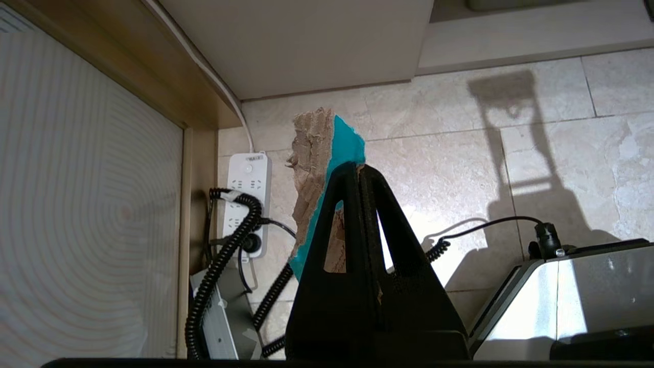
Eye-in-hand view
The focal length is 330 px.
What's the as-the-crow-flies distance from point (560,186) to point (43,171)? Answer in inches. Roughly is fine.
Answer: That's roughly 34 in.
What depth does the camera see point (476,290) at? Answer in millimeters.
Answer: Its depth is about 656 mm.
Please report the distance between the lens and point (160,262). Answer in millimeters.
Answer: About 586 mm.
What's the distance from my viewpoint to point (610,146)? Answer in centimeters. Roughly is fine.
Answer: It's 68 cm away.
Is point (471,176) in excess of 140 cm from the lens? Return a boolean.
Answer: False
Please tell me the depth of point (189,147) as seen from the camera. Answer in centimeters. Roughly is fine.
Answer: It's about 69 cm away.
